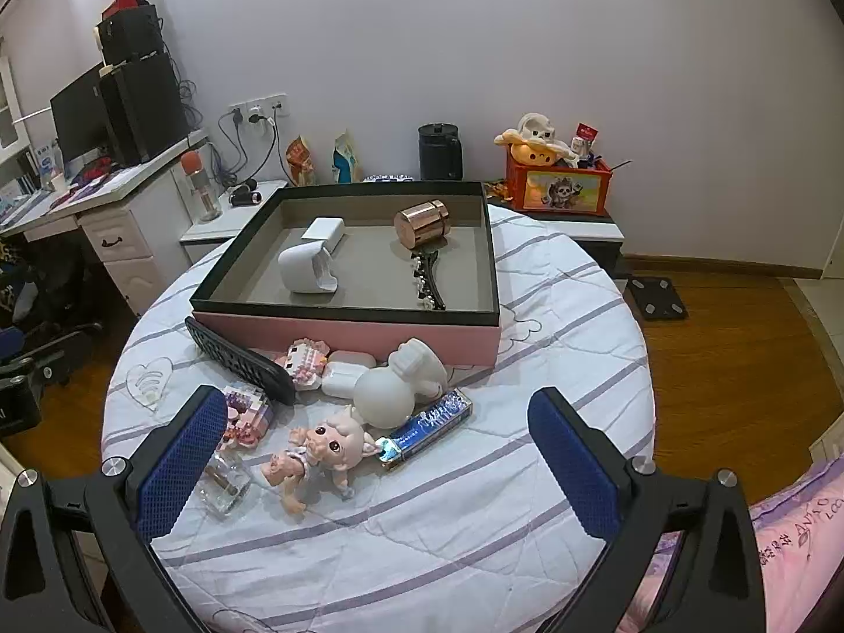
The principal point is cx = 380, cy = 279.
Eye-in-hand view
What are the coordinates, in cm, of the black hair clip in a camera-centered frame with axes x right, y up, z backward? 5.2, 0.7, -35.3
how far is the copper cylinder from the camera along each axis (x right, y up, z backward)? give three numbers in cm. 5.1, 6.8, -39.7
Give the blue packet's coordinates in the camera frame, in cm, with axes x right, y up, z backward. 3.5, -9.9, -24.0
